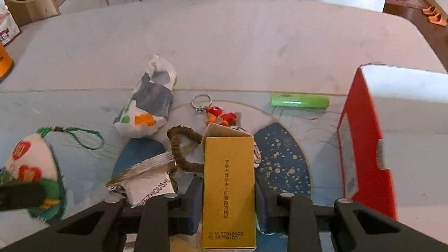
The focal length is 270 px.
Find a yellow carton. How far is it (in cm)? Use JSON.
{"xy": [229, 184], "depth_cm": 12.3}
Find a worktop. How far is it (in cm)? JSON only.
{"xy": [231, 38], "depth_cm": 48.7}
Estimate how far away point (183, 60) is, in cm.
44.0
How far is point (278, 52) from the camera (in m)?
0.457
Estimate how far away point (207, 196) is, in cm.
12.1
